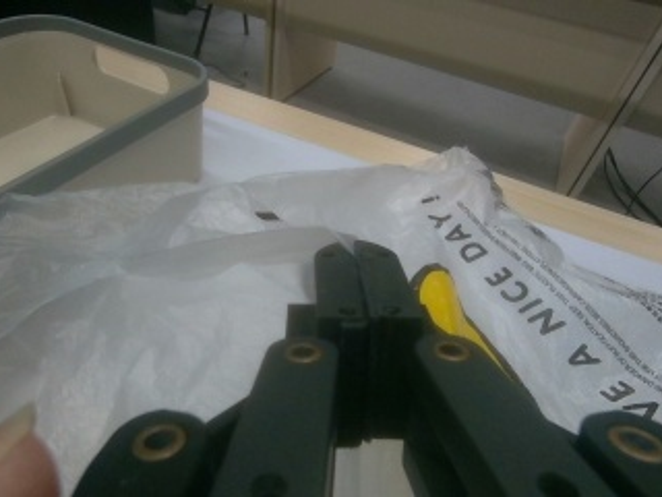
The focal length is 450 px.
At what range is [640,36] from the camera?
1.297 m

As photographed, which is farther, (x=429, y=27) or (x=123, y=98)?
(x=429, y=27)

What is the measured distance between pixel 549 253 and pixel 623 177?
187.4cm

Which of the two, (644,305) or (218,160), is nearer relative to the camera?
(644,305)

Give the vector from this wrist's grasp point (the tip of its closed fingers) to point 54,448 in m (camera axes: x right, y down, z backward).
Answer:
(-0.138, 0.090, -0.098)

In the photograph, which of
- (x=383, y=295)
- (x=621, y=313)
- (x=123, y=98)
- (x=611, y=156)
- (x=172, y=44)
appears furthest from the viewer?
(x=172, y=44)

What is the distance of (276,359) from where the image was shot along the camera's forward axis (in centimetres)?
6.9

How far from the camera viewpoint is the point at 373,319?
0.080 m

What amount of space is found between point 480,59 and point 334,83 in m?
0.859

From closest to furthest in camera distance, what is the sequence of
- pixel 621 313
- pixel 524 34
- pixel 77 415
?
pixel 77 415
pixel 621 313
pixel 524 34

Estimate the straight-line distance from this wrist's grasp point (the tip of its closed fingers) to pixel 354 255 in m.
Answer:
0.006

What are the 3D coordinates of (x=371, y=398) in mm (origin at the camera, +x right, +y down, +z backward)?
(7, 27, -80)

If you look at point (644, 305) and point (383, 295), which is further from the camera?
point (644, 305)

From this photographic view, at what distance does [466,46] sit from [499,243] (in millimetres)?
1433

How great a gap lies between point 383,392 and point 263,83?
1.964 metres

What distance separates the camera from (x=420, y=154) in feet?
1.633

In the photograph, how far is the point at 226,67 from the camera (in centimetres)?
216.3

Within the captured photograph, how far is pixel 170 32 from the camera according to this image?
237.4cm

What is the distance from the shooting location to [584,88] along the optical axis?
1.440 meters

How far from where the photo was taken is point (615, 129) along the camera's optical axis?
57.24 inches

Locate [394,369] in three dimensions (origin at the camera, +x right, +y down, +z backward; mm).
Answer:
(11, 21, -80)

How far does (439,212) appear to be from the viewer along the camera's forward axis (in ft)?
0.992

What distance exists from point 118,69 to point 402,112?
72.06 inches

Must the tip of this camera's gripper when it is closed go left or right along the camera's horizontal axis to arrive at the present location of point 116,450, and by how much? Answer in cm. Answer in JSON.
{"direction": "left", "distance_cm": 3.0}

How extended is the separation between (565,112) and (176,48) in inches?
78.46

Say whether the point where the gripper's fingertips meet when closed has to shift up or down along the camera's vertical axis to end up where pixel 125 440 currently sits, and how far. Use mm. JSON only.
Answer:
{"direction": "down", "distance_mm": 17}

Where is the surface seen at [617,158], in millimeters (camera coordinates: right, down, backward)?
(1185, -373, -1905)
